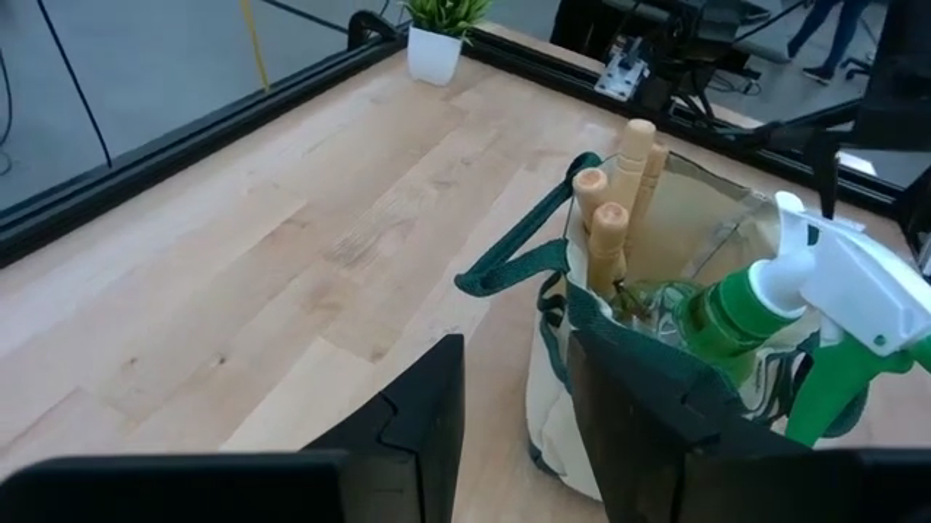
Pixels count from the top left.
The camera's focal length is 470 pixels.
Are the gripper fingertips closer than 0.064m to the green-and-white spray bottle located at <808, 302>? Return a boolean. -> false
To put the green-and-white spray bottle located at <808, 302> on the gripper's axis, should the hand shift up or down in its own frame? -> down
